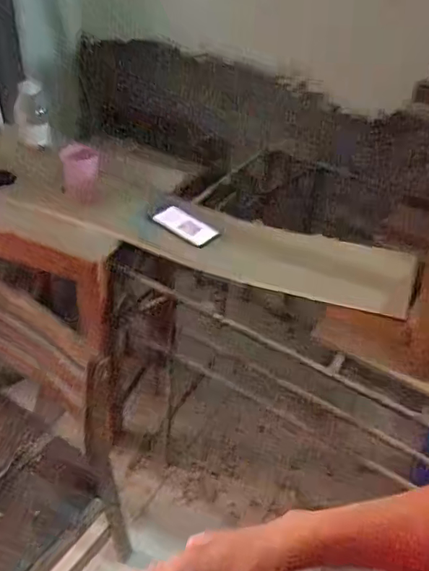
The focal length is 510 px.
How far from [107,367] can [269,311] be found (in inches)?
20.25

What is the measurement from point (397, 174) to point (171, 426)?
2.917 feet

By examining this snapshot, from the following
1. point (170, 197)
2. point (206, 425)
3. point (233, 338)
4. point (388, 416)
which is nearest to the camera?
point (388, 416)

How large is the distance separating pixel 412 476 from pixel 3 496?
30.66 inches

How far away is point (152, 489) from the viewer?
4.614 feet

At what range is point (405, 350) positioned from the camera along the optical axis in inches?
36.60

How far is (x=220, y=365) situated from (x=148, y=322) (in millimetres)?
195

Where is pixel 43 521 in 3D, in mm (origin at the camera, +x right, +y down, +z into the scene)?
(-323, 447, 951)

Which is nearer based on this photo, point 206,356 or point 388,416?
point 388,416

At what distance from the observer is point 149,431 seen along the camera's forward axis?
55.50 inches

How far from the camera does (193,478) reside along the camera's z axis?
1.437 m

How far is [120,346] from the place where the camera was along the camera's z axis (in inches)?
50.32

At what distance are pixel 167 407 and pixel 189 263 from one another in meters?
0.486

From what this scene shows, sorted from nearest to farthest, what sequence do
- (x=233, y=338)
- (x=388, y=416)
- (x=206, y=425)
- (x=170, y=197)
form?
(x=388, y=416), (x=233, y=338), (x=170, y=197), (x=206, y=425)

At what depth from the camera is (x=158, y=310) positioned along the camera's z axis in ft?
3.702

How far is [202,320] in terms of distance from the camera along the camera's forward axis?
3.525 ft

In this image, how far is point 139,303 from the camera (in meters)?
1.159

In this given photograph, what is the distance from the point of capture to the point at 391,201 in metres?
1.388

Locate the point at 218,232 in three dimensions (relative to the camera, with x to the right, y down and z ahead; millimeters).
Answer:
(9, -120, 1136)

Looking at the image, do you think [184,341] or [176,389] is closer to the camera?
[184,341]

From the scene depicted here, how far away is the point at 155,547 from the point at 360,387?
2.585 feet

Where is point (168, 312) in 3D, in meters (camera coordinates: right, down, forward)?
(-0.101, 0.061, 1.117)
